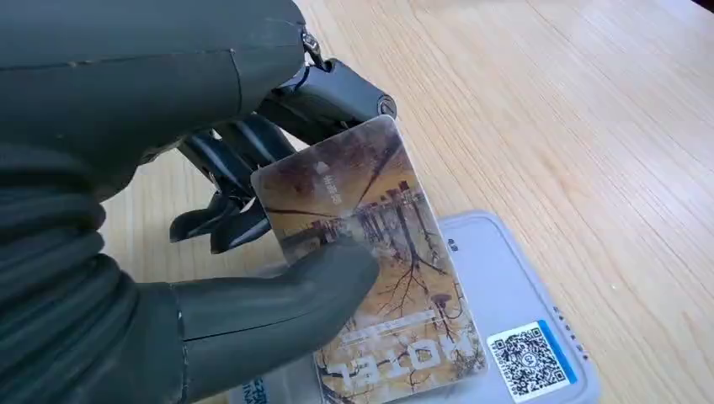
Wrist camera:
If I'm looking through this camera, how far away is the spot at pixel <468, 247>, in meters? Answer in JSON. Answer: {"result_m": 0.195}
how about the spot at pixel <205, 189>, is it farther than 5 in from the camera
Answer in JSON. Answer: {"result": true}
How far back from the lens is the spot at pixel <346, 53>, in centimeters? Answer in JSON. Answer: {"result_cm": 29.4}
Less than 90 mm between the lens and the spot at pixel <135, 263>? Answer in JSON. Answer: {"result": false}
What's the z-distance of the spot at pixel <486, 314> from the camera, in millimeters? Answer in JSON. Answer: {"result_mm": 174}
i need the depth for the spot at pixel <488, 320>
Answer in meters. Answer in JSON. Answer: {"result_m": 0.172}
